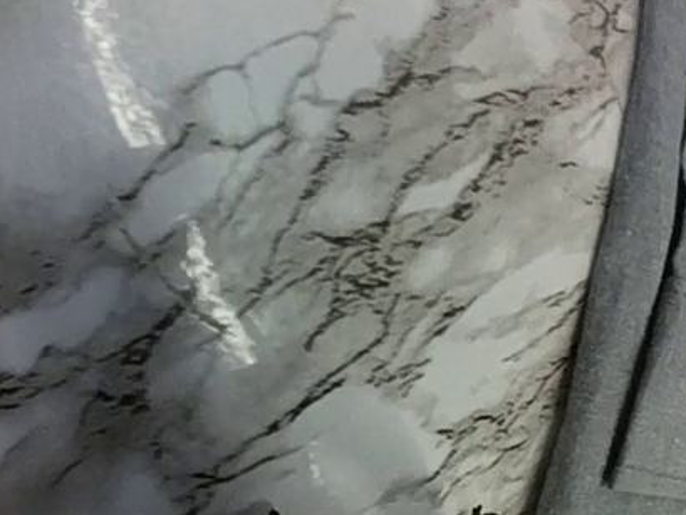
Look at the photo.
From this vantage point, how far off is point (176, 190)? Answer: 0.088 meters
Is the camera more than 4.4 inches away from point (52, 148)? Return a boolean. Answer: false
